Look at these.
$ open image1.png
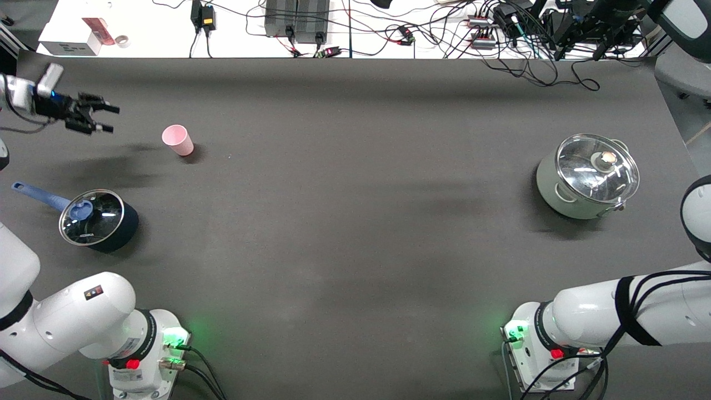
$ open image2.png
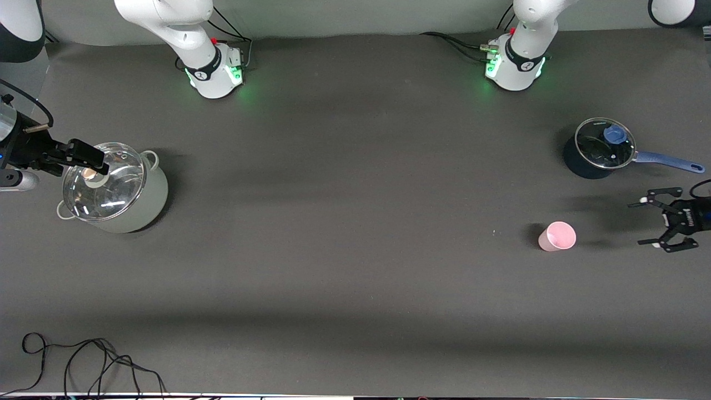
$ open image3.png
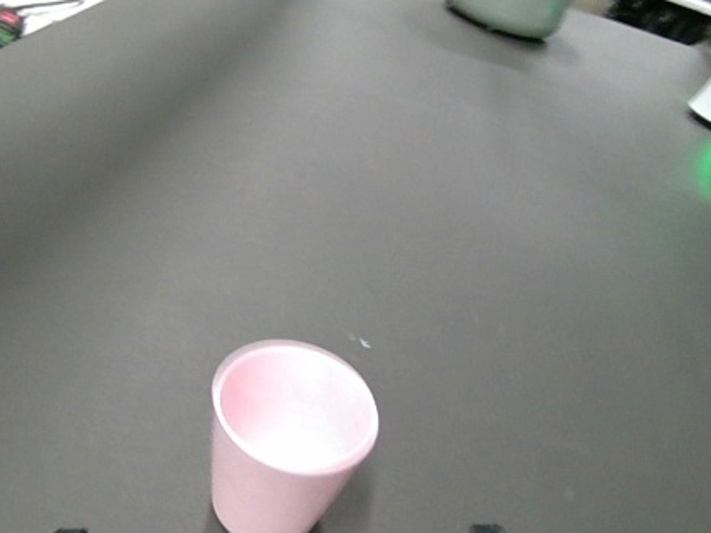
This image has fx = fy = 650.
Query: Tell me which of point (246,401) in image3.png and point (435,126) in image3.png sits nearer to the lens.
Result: point (246,401) in image3.png
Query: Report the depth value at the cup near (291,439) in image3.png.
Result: about 334 mm
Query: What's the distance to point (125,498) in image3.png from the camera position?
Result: about 316 mm
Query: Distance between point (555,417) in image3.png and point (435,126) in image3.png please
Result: about 474 mm
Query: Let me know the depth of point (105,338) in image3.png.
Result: about 399 mm
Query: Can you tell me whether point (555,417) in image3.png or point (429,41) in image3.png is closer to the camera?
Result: point (555,417) in image3.png
